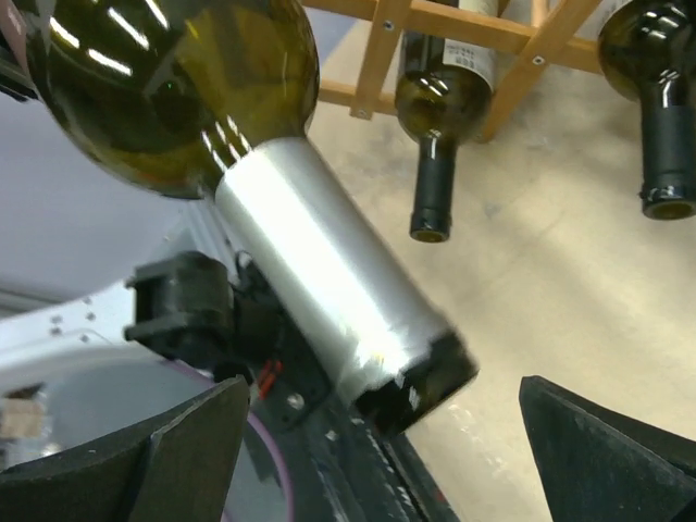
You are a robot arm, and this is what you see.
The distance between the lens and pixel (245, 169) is 11 cm.
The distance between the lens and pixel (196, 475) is 11 cm.
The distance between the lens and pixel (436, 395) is 9 cm.
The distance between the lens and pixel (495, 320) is 37 cm.
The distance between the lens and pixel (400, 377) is 9 cm.
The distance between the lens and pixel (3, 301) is 65 cm.
